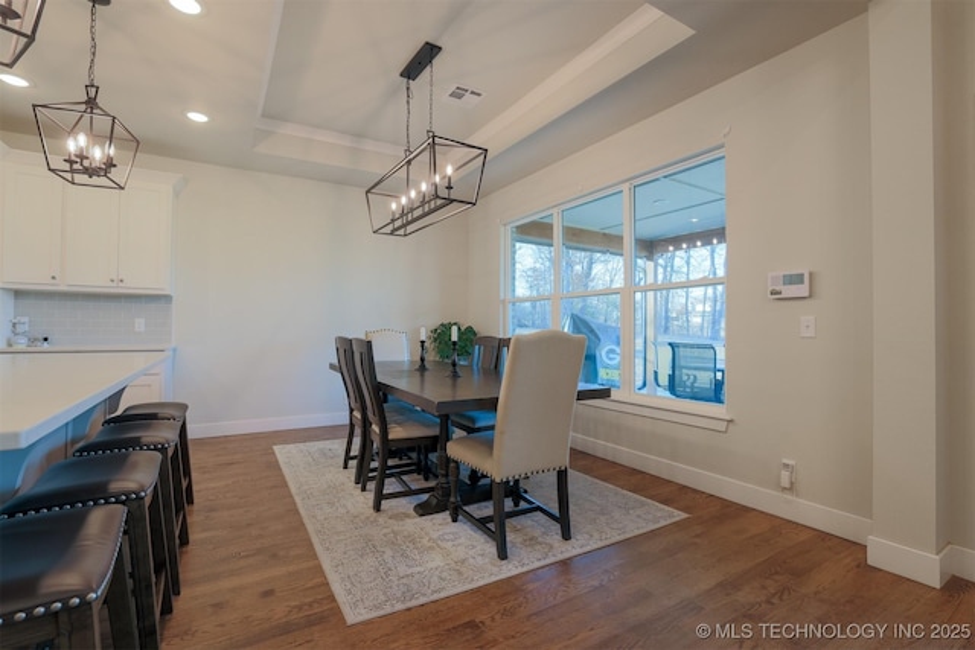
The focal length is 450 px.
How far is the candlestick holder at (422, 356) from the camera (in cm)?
377.2
